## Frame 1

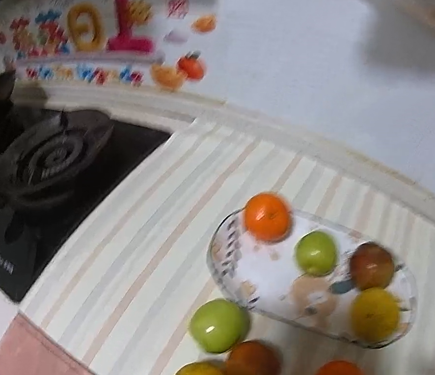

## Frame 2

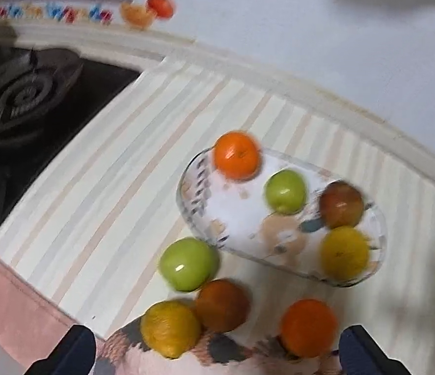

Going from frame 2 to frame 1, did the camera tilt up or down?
up
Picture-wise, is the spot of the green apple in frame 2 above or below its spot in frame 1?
above
